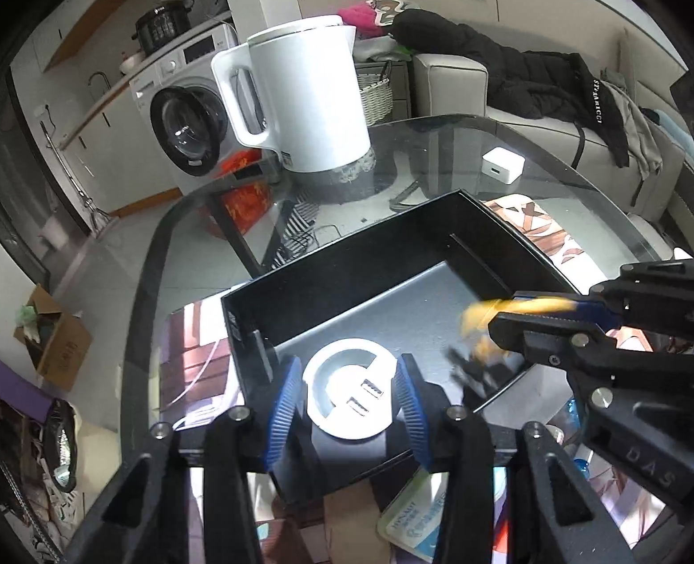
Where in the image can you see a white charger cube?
(502,166)

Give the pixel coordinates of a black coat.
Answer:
(549, 93)

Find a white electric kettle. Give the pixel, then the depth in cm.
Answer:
(305, 97), 28.8 cm

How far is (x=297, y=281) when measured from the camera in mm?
164

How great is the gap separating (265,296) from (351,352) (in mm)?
64

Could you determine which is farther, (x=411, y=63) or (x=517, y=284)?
(x=411, y=63)

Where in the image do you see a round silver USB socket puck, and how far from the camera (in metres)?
(349,388), 0.155 metres

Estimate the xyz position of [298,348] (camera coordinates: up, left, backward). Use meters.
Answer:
(-0.049, 0.036, -0.194)

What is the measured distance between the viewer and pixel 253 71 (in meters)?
0.269

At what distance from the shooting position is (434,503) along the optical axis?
0.105 meters

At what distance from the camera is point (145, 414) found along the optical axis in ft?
0.593

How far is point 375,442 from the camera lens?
144 millimetres

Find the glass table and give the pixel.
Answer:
[549,173]

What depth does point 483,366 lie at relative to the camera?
16.1 cm

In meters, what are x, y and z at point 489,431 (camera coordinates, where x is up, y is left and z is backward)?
(-0.044, -0.042, -0.064)

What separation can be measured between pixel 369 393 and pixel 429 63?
2.739ft

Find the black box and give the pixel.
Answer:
[371, 244]

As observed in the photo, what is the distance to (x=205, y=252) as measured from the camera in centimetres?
31.1

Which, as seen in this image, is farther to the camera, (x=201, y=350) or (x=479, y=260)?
(x=201, y=350)

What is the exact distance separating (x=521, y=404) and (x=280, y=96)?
40.6cm

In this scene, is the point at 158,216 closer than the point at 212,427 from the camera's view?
No

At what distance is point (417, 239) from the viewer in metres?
0.186

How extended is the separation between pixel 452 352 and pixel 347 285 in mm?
86
